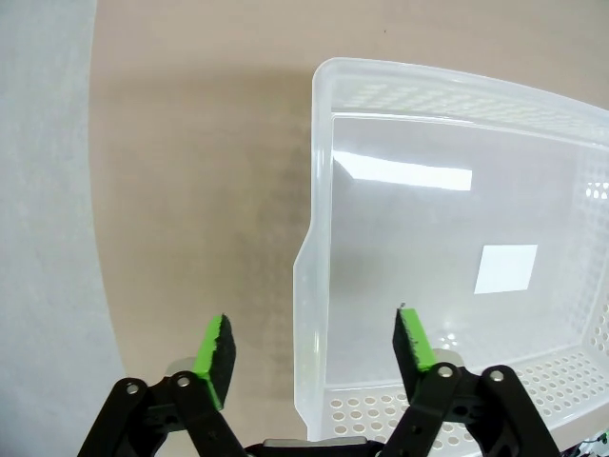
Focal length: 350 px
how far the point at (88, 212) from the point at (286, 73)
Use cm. Somewhere around 14.5cm.
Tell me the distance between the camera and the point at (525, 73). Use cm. Estimated at 17.2cm.
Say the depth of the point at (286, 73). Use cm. Close to 16.9cm.
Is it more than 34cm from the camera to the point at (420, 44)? Nope
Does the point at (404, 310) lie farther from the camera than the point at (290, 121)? Nope
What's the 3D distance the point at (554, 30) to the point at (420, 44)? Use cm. About 11.2cm, straight-line.
